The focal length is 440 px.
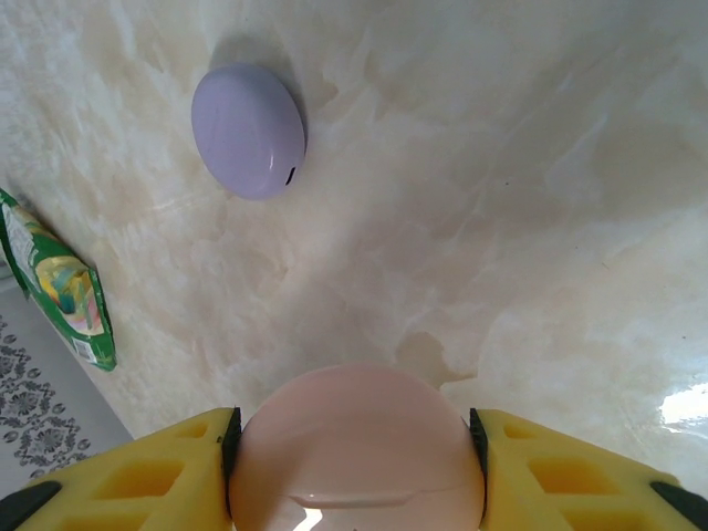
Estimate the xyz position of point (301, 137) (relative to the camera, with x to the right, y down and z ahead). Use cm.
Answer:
(-1.9, -4.7, 15.3)

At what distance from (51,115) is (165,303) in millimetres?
148

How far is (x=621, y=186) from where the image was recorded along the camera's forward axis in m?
0.105

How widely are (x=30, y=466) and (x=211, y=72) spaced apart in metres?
0.611

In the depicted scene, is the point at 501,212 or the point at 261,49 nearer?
the point at 501,212

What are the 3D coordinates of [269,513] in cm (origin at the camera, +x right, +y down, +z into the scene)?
(-1.4, 4.1, 7.2)

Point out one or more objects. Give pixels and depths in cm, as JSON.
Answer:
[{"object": "closed lilac case", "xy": [248, 129], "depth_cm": 14.8}, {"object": "green packet", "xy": [61, 282], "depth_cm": 36.0}, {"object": "pale pink charging case", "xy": [354, 454], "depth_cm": 7.2}]

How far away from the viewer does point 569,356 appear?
132 mm

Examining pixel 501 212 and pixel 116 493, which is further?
pixel 501 212

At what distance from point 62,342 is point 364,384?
68.4 cm

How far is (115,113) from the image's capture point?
0.239 meters

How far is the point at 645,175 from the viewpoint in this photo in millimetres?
101

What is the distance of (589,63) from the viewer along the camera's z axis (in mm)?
99

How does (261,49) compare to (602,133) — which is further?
(261,49)

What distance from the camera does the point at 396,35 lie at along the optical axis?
0.405ft

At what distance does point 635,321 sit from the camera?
0.380 ft

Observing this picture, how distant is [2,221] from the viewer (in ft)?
1.324

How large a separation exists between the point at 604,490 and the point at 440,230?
0.091 meters
